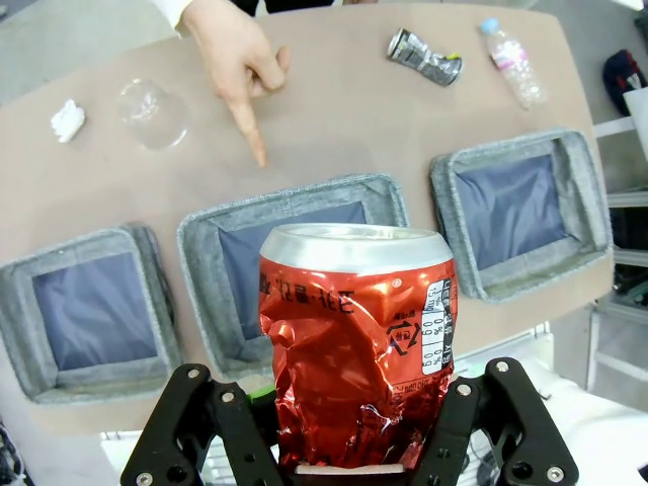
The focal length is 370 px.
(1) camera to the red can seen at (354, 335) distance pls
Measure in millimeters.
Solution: 92
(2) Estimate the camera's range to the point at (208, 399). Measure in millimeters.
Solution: 108
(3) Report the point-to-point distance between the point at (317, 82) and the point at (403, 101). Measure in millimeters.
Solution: 134
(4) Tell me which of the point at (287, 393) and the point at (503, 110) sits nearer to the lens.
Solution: point at (287, 393)
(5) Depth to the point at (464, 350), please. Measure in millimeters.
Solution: 564
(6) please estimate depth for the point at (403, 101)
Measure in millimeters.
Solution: 524
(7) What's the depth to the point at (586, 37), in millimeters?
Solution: 1507
